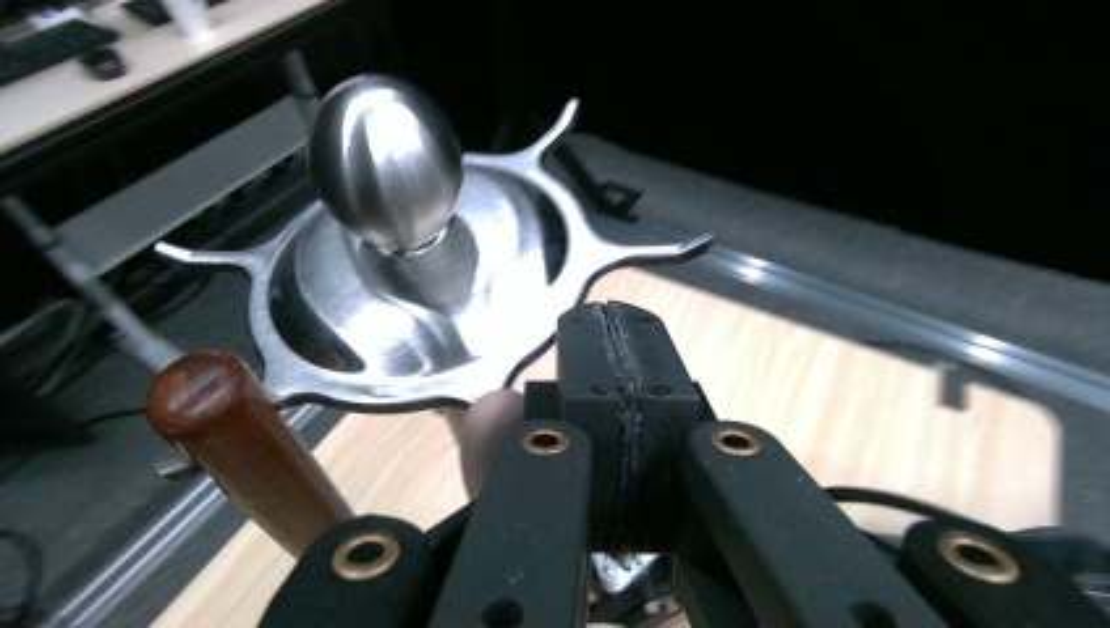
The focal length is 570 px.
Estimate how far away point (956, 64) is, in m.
1.099
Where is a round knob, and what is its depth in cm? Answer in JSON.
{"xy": [386, 160], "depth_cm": 10.9}
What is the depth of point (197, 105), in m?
1.594
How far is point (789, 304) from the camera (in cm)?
146.0
